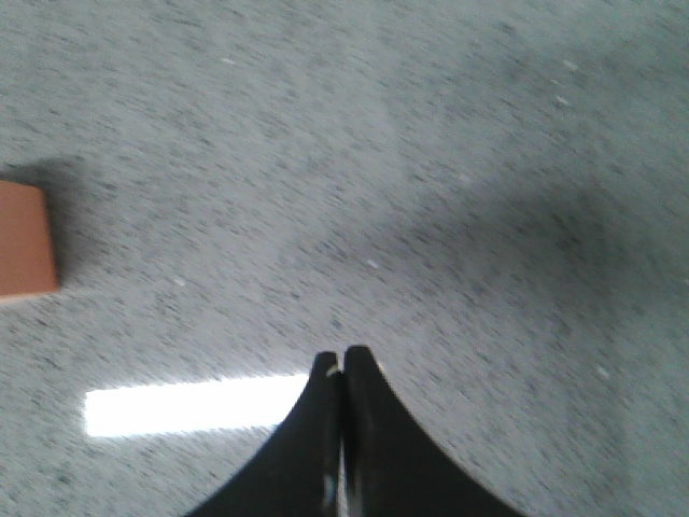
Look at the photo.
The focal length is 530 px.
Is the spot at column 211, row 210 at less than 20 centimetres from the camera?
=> No
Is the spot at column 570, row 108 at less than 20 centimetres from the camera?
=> No
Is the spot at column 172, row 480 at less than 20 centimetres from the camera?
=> No
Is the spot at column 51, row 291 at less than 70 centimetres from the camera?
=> Yes
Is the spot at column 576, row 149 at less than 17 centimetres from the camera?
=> No
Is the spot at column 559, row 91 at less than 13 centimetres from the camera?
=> No
